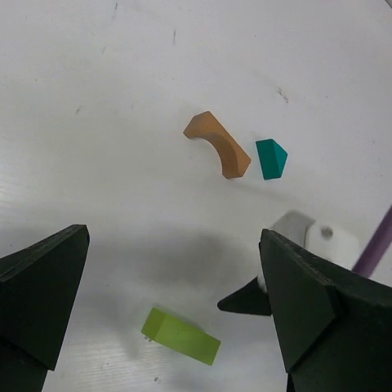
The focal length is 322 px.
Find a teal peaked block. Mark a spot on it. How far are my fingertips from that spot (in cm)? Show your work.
Where the fingertips would meet: at (171, 234), depth ≈ 14.9 cm
Teal peaked block: at (271, 158), depth ≈ 37.8 cm
Forward = object depth − fingertip depth = 37.8 − 14.9 = 22.9 cm
Right of the fingertips ≈ 10.8 cm
Down from the fingertips ≈ -6.4 cm
Distance = √(forward² + right² + down²) = √(22.9² + 10.8² + (-6.4)²) = 26.1 cm
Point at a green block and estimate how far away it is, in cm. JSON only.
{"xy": [180, 335], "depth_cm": 28.7}
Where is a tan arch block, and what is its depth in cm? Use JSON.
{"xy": [220, 144], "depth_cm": 34.0}
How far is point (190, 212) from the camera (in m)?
0.33
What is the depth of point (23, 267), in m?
0.09
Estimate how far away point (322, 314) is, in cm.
8.1
